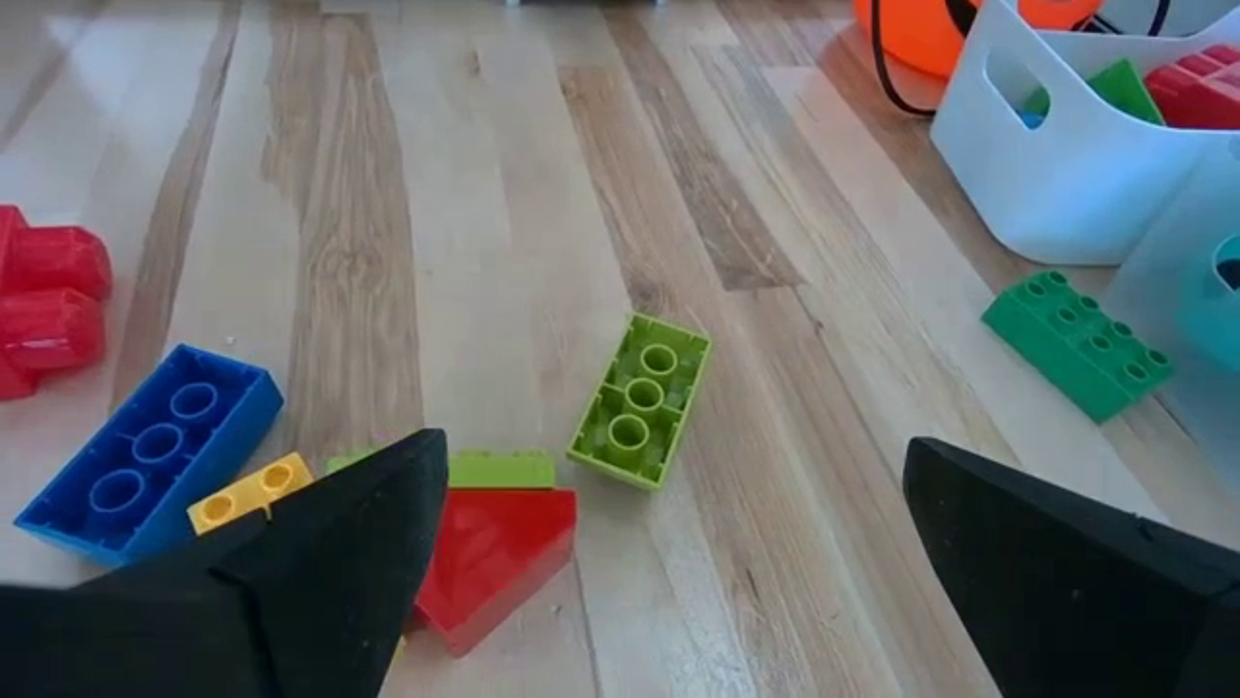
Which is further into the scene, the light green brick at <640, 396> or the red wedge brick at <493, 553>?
the light green brick
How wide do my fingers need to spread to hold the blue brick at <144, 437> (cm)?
3.7 cm
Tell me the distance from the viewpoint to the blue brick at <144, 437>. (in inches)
7.3 in
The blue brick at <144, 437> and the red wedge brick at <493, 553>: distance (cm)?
11.3 cm
